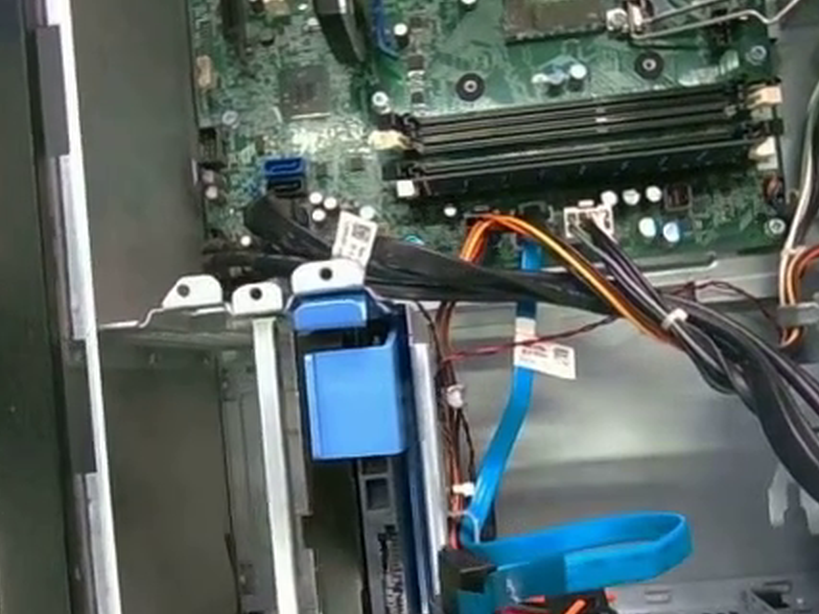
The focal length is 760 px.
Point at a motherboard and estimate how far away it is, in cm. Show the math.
Location: (421, 60)
Opposite edges: (196, 74), (773, 74)
Span in pixels = 773 - 196 = 577 px
Real span ≈ 24.5 cm
Distance = focal length * real span / span in pixels = 760 * 24.5 / 577 = 32.3 cm
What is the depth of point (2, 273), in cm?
17.6
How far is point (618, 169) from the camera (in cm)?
30.1
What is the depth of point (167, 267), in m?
0.273
